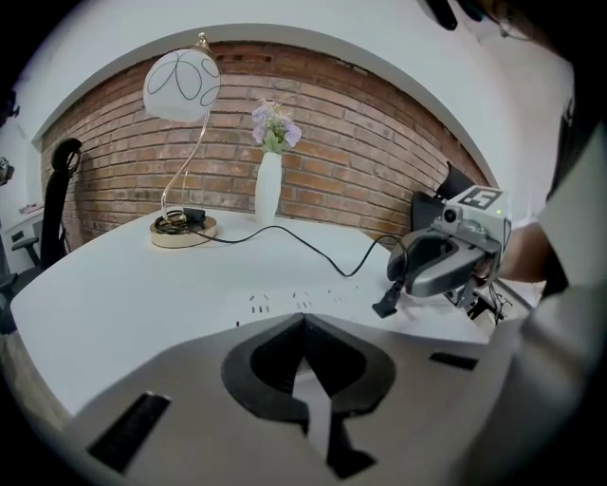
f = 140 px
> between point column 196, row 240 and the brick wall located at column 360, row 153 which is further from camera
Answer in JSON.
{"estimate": "brick wall located at column 360, row 153"}
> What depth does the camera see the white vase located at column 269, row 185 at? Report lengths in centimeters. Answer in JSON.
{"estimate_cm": 38.8}
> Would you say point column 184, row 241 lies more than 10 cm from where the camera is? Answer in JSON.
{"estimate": true}
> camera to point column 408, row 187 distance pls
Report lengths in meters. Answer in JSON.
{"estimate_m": 0.599}
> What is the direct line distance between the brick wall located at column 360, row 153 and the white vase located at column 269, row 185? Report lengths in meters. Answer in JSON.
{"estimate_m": 0.405}
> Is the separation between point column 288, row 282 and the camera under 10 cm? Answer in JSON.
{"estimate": false}
